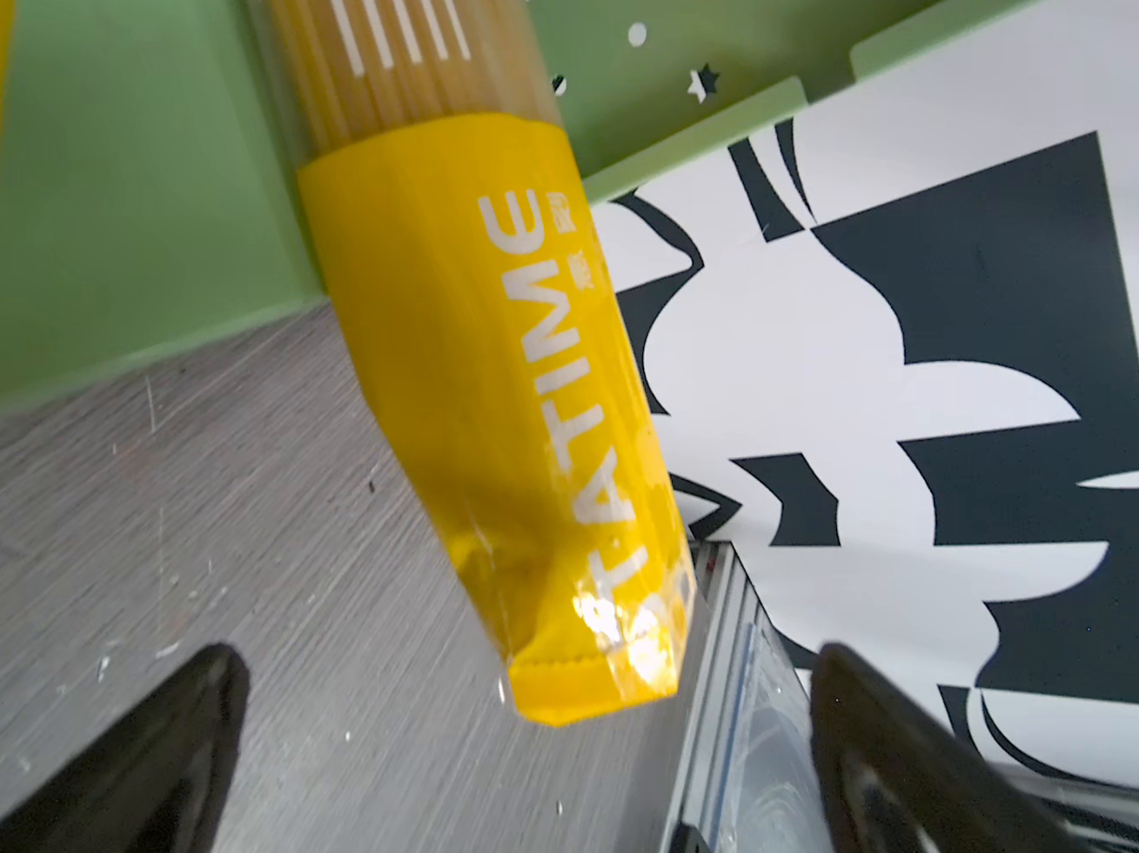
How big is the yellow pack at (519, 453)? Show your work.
Physical span ≈ 11.4 cm
Endpoints: (421, 124), (597, 714)
Span in the image = √((597 - 421)² + (714 - 124)²) = 616 px
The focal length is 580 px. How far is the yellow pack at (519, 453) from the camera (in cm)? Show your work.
Depth = focal length × physical span / span in the image = 580 × 11.4 / 616 = 10.7 cm
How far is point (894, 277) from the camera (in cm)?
37.2
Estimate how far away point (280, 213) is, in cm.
11.4
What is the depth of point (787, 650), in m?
0.60
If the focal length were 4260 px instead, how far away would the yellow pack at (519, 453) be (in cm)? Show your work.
Depth = focal length × physical span / span in the image = 4260 × 11.4 / 616 = 78.8 cm
